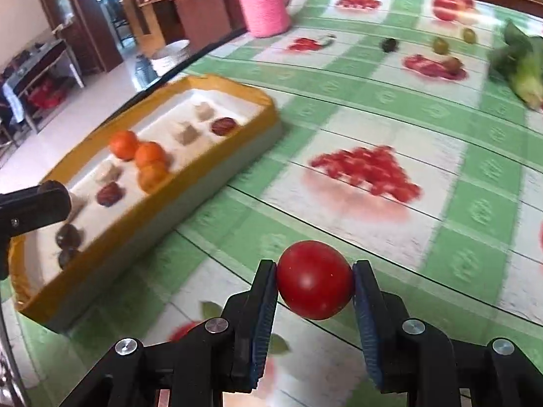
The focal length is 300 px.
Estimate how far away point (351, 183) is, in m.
0.239
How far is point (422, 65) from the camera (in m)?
0.353
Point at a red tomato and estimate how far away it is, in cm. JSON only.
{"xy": [314, 276], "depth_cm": 10.3}
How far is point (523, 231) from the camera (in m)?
0.186
